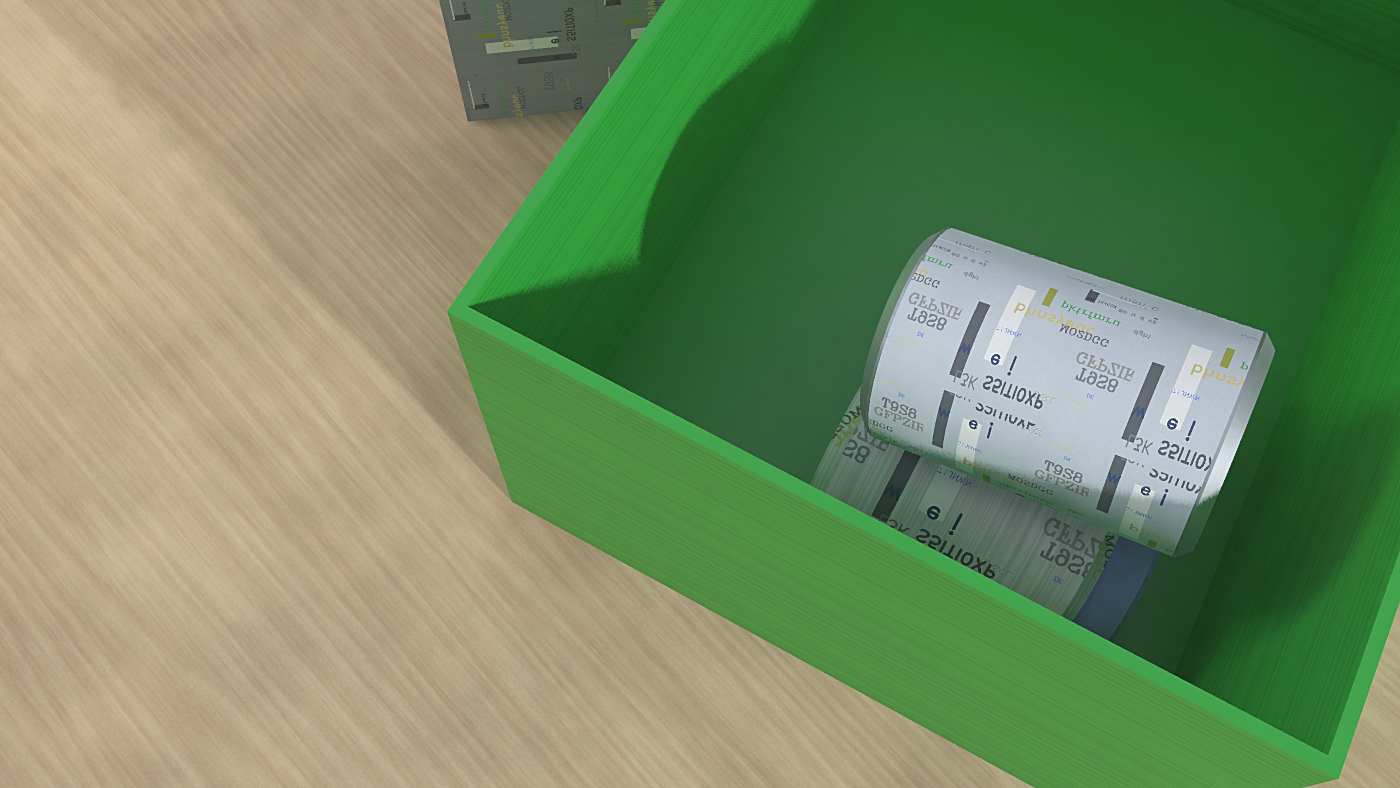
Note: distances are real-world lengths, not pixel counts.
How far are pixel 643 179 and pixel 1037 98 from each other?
22.9 centimetres

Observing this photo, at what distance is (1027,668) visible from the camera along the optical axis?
14.75 inches

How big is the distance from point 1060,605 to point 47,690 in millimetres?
371

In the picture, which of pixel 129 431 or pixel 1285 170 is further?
pixel 1285 170

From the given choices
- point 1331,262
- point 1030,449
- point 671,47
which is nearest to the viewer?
point 1030,449

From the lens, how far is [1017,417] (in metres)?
0.39

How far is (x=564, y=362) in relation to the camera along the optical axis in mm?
363

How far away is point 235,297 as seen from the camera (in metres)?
0.56

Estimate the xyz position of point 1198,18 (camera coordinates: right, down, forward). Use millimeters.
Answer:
(235, -177, 622)

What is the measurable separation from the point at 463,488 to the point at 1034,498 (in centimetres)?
22.9

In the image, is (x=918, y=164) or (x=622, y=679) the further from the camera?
(x=918, y=164)

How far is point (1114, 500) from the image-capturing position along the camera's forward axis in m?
0.39

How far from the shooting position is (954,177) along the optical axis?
1.919 ft

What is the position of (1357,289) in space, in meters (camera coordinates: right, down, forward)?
(0.261, -0.041, 0.523)

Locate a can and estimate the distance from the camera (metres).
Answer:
(1063,387), 0.386 metres

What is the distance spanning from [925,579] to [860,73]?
319 millimetres

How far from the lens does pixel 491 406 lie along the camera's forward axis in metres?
0.42

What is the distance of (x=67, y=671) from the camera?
0.49 metres
